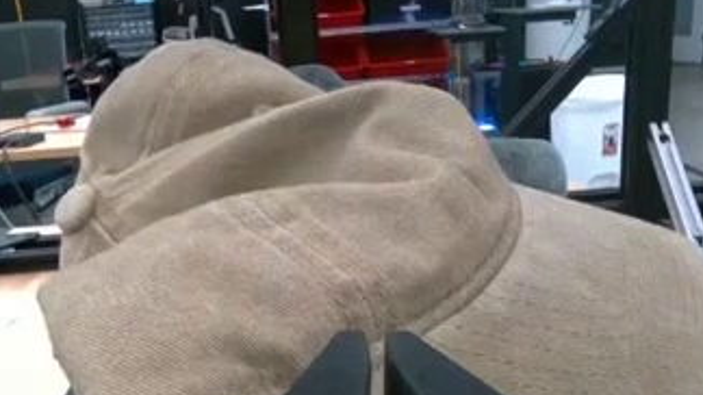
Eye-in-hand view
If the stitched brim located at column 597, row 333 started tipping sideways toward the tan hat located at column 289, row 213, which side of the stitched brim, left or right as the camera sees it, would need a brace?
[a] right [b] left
b
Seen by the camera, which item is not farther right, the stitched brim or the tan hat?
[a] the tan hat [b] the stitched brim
a
